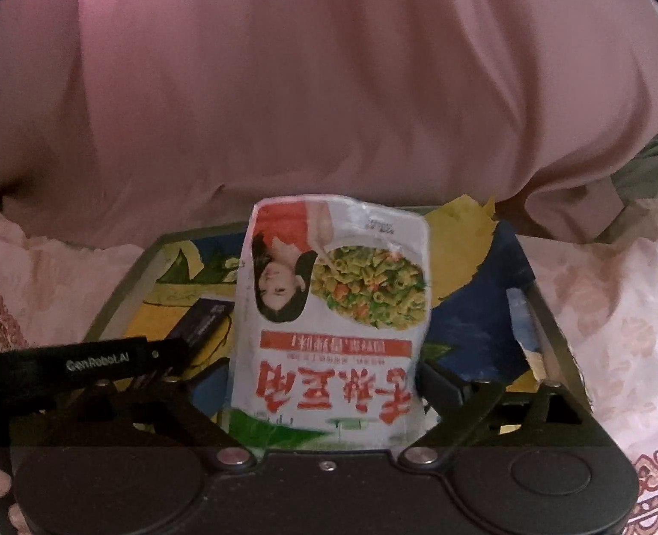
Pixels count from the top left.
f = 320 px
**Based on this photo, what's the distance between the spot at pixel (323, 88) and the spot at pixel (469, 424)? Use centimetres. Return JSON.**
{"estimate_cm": 39.1}

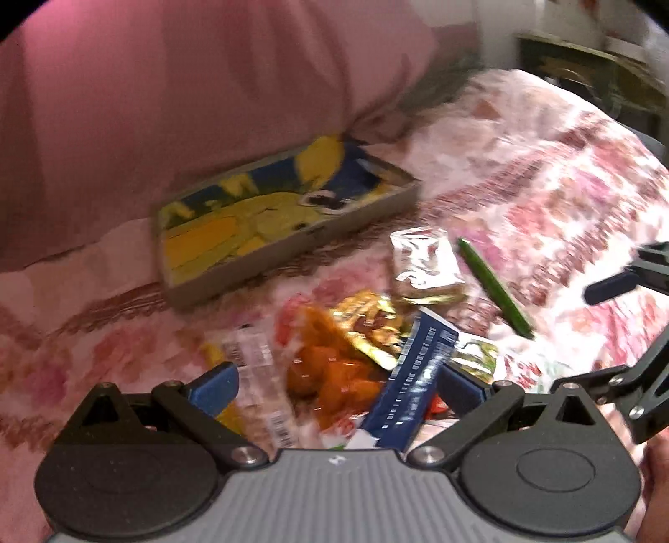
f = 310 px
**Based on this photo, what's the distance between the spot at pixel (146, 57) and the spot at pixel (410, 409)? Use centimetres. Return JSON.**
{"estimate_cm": 72.7}

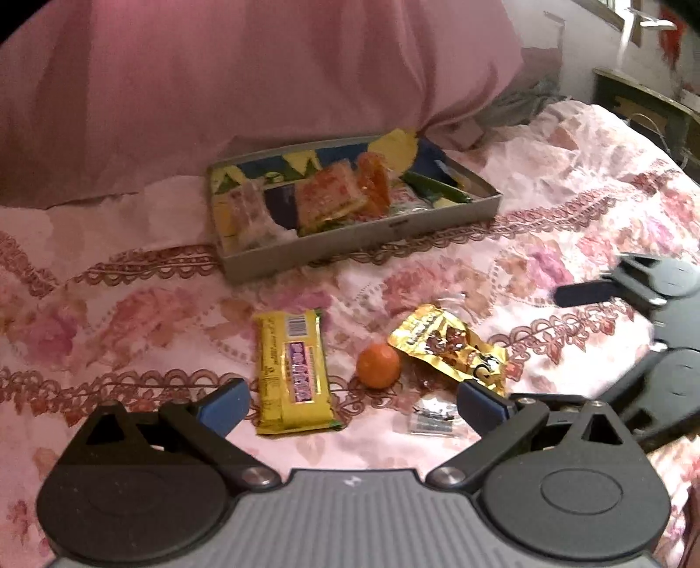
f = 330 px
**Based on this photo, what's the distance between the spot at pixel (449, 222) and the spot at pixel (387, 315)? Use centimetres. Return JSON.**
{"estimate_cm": 16.0}

